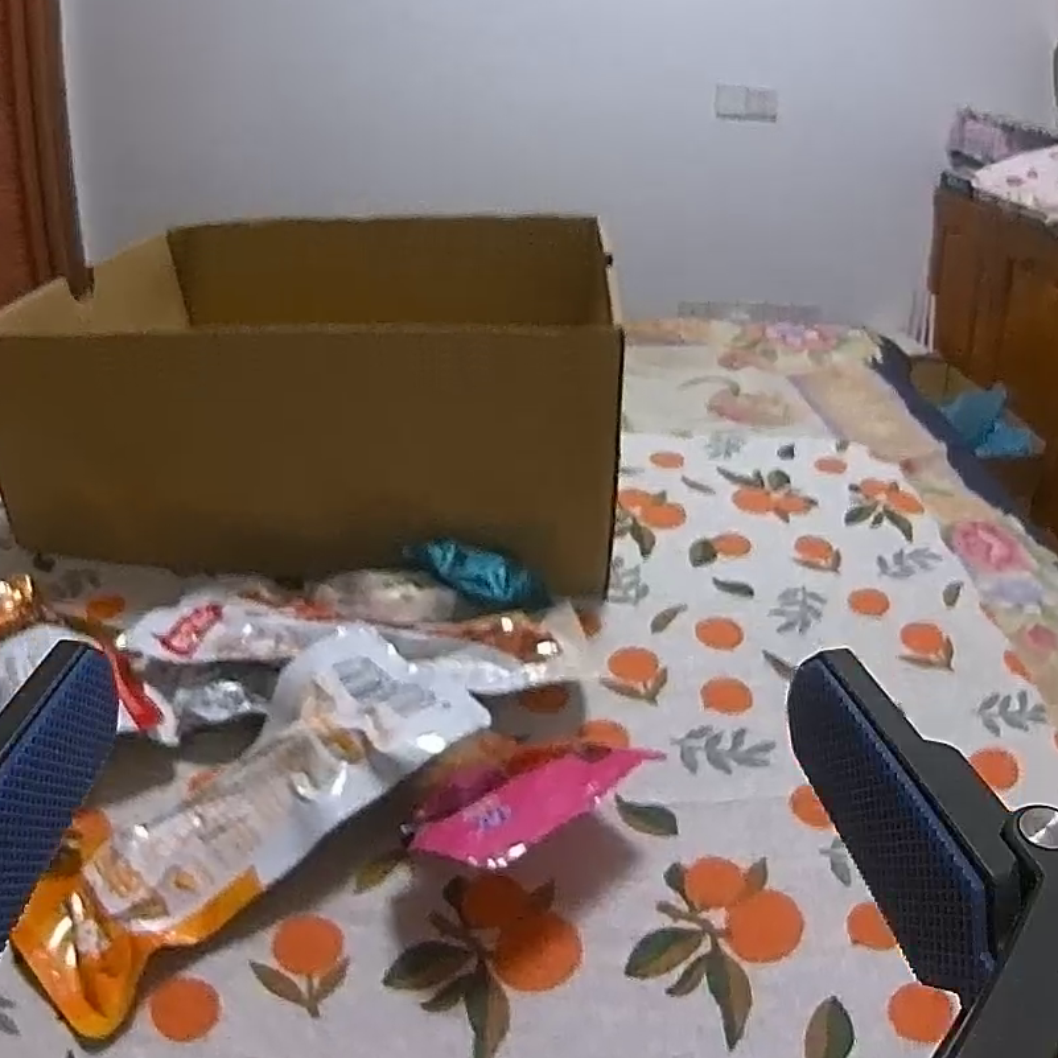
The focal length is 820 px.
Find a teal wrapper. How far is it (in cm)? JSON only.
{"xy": [476, 571], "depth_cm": 32.8}
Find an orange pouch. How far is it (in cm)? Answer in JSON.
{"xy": [106, 927], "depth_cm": 18.1}
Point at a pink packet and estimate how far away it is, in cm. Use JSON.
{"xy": [529, 802], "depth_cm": 19.5}
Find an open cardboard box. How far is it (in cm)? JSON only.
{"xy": [304, 412], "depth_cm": 32.6}
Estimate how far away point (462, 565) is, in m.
0.332
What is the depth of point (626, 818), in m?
0.236
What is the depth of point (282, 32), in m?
2.038
